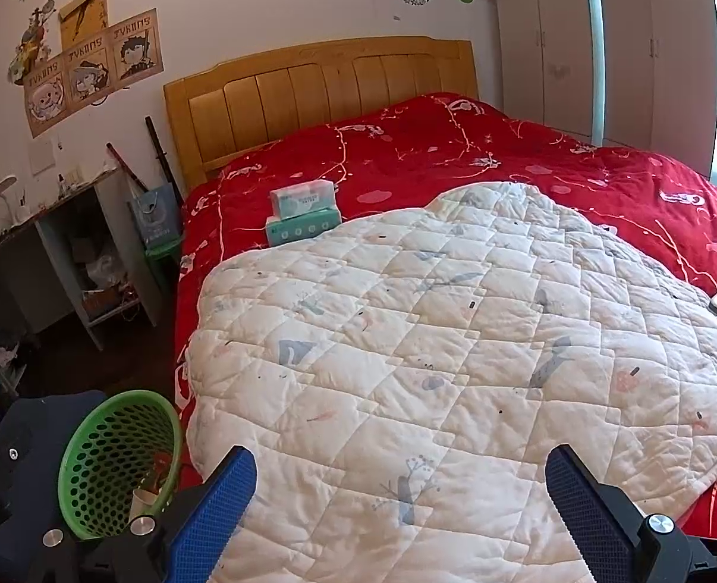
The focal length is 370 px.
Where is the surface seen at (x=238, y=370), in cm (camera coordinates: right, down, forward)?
(-13.4, 8.3, 38.5)

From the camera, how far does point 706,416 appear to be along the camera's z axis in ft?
0.659

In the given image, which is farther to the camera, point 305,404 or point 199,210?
point 199,210

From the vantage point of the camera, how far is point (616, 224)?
63.1 centimetres

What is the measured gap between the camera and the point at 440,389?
332mm

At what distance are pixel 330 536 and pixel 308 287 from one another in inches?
14.20

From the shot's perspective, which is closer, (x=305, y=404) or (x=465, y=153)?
(x=305, y=404)

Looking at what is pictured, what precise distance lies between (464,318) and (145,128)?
194.4 centimetres

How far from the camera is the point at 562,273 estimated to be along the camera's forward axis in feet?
1.571

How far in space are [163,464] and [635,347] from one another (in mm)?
764

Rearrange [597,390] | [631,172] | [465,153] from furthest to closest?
1. [465,153]
2. [631,172]
3. [597,390]

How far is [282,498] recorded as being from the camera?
25.2 cm

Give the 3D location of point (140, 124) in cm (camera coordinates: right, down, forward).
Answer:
(-116.2, -92.5, 154.8)

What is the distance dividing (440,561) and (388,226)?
588mm

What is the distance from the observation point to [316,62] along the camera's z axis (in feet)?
5.448

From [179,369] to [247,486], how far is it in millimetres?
559

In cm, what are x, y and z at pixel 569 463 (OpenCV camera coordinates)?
(5.8, 4.6, 8.0)

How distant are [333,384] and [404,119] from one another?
5.376 ft

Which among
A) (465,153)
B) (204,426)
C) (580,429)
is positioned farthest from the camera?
(465,153)

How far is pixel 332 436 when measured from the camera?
293mm

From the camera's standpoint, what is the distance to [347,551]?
0.208 m

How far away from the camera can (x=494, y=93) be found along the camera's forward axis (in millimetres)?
2133

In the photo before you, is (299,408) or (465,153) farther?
(465,153)
